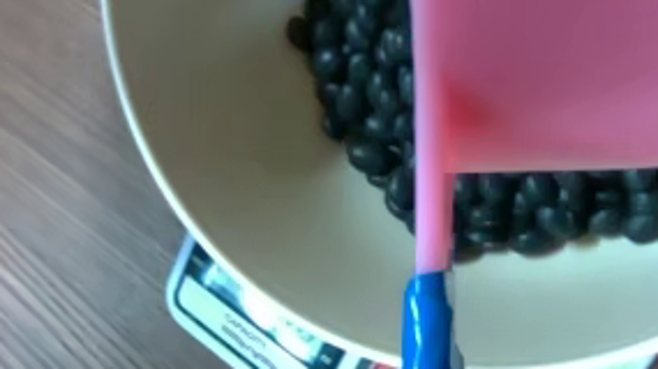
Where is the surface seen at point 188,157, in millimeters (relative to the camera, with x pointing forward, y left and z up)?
(177, 31, 6)

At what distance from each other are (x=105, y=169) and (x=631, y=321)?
0.235m

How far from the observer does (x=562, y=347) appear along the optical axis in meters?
0.134

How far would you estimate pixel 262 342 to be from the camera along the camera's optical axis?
259 mm

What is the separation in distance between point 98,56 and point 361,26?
0.155 m

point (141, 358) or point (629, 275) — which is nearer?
point (629, 275)

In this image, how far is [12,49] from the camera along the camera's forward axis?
340mm

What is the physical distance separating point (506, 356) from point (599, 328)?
1.9 cm

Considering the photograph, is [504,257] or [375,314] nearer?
[375,314]

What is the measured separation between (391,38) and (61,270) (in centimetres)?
19.9

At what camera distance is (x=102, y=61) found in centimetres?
31.6

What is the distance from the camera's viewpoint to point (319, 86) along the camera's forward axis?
0.211 m

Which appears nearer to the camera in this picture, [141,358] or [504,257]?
[504,257]

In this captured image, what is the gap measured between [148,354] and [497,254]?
17.1 cm

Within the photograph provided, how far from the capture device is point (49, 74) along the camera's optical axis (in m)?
0.330

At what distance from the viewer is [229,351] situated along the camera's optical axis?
0.876ft

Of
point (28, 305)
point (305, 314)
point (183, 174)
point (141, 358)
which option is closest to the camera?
point (305, 314)

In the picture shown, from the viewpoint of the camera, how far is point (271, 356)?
0.845 feet

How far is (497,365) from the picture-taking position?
13.3cm

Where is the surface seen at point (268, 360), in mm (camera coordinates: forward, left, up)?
(258, 20, -61)

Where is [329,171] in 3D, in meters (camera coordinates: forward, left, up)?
(0.204, -0.001, 0.003)

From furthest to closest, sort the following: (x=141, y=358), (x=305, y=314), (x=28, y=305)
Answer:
(x=28, y=305) > (x=141, y=358) > (x=305, y=314)

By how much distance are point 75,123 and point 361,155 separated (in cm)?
16.4
